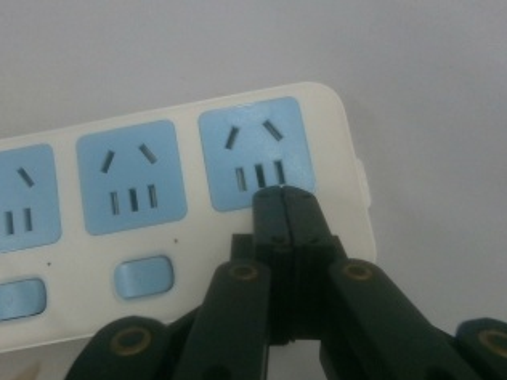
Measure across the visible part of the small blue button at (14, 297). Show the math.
True size ≈ 1.1 cm
Edges: (12, 282), (18, 316)
Size in the image = sqrt((18 - 12)^2 + (316 - 282)^2) = 35 px
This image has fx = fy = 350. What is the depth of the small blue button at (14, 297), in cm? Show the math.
Depth = focal length * true size / size in the image = 350 * 1.1 / 35 = 11.0 cm
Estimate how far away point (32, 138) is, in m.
0.118
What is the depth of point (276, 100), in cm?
11.7
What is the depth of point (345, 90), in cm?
14.6
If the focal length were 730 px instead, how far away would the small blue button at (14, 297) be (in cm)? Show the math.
Depth = focal length * true size / size in the image = 730 * 1.1 / 35 = 22.9 cm
